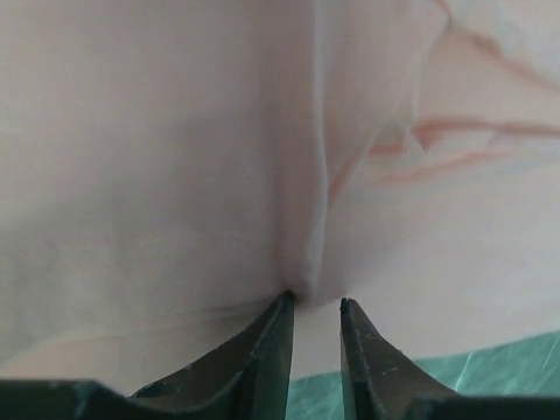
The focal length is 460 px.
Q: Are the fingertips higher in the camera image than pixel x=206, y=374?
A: yes
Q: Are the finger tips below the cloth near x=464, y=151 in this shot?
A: yes
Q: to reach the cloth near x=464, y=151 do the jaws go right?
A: yes
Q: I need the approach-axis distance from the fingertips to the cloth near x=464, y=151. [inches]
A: 1.9 in
